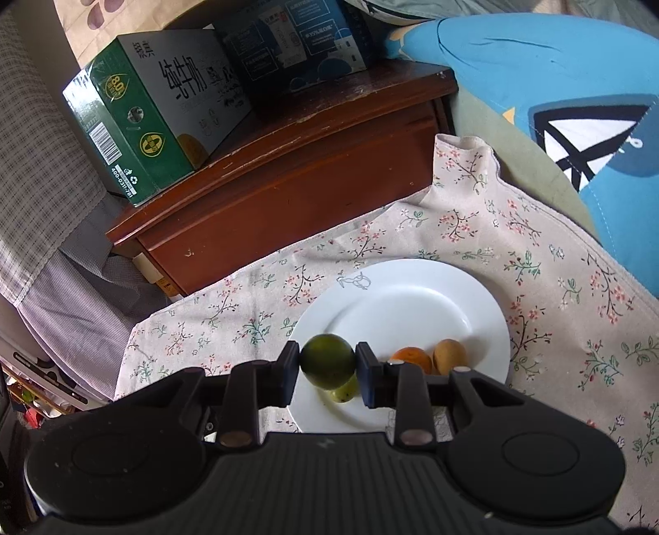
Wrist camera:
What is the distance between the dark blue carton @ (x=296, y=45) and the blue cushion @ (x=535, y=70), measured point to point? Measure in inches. approx. 16.5 inches
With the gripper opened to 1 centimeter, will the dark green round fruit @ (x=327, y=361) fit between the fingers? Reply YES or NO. NO
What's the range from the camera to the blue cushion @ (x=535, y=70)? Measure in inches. approx. 5.4 inches
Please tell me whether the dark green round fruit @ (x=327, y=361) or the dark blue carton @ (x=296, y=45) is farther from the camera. the dark blue carton
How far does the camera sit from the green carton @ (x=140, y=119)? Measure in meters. approx. 0.265 meters
